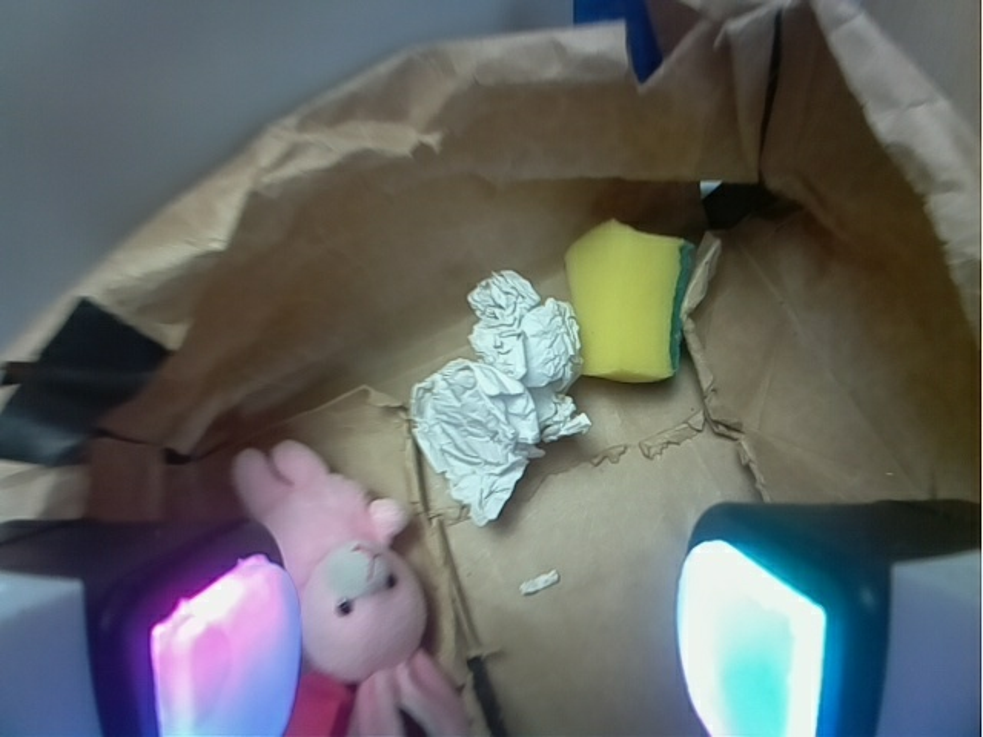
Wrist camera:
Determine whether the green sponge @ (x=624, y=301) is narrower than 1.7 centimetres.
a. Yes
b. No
b
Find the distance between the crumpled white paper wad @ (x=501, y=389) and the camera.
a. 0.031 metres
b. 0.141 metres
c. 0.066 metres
b
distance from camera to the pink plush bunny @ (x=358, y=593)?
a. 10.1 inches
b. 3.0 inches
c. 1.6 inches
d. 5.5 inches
d
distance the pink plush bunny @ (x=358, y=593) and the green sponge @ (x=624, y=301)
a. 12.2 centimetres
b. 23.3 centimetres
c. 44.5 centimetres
a
